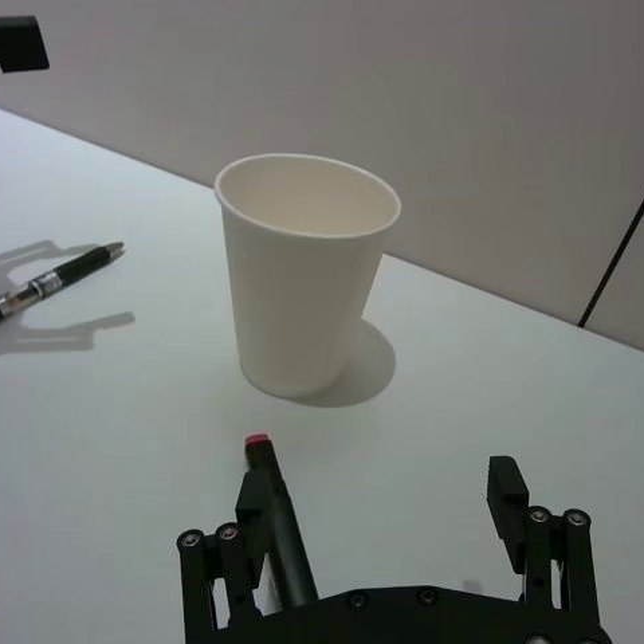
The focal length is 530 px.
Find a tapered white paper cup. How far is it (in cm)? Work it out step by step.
Position in the image: (307, 220)
Opposite edges: (301, 155), (333, 380)
Size in the image = sqrt((333 - 301)^2 + (380 - 155)^2) = 227 px
Actual size ≈ 13.4 cm
Distance = focal length * actual size / size in the image = 530 * 13.4 / 227 = 31.3 cm
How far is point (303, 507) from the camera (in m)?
0.268
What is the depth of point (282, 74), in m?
0.416
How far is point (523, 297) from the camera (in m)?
0.436
